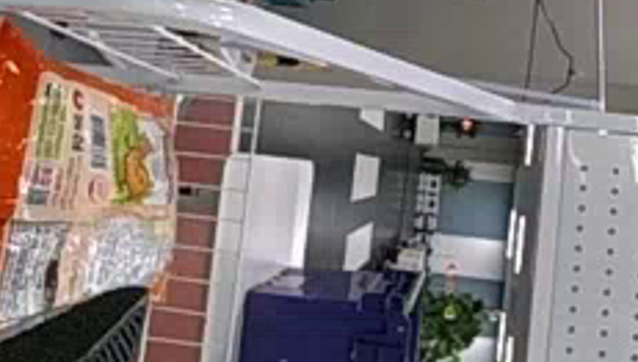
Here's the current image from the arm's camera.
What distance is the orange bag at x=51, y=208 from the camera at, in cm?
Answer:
Looks like 34.2 cm.
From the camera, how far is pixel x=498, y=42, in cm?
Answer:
203.7 cm.
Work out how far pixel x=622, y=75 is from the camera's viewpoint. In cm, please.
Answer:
Approximately 195.4 cm.
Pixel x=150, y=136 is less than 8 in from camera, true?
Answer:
no
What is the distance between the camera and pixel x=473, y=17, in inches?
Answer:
Around 81.1 in.
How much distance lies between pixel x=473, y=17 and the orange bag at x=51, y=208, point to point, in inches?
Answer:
Around 76.7 in, point to point.
